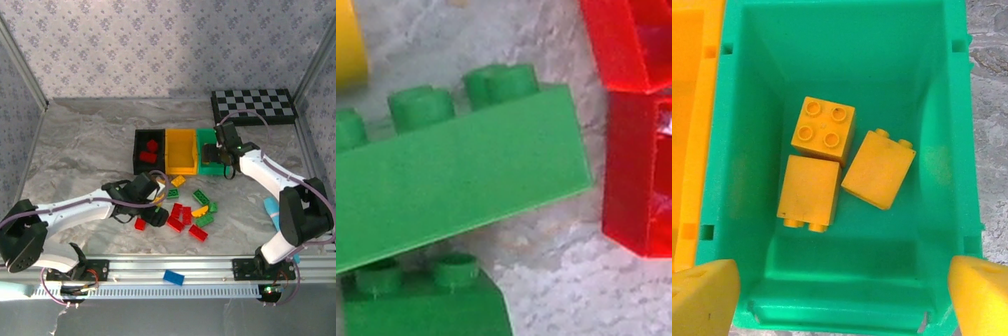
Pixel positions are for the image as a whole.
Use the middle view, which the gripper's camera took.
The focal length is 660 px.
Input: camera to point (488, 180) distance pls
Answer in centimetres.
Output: About 11.4 cm.
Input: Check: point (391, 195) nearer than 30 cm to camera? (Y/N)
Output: Y.
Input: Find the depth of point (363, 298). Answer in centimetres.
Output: About 12.6 cm from the camera.
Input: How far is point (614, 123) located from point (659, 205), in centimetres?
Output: About 2.0 cm.
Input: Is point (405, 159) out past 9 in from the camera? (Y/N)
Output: N.
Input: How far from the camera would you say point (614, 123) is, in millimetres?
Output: About 146 mm from the camera.
